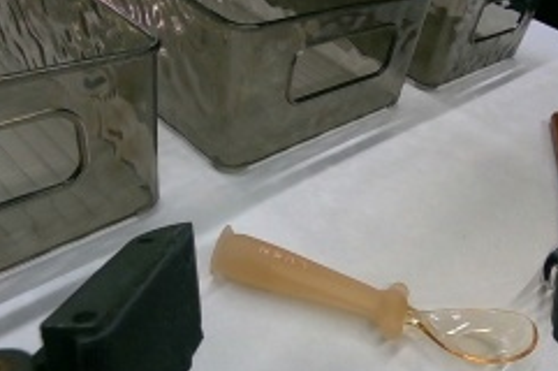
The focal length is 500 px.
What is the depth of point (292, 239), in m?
0.227
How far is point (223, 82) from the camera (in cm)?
22.1
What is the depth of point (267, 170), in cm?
26.0
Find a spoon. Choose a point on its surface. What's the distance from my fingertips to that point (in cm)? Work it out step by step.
Where the fingertips would meet: at (380, 249), depth ≈ 11.4 cm
Spoon: at (489, 337), depth ≈ 20.7 cm
Ahead = object depth − fingertip depth = 20.7 − 11.4 = 9.3 cm
Right of the fingertips ≈ 5.3 cm
Down from the fingertips ≈ 4.2 cm
Straight-line distance = √(ahead² + right² + down²) = √(9.3² + 5.3² + 4.2²) = 11.5 cm
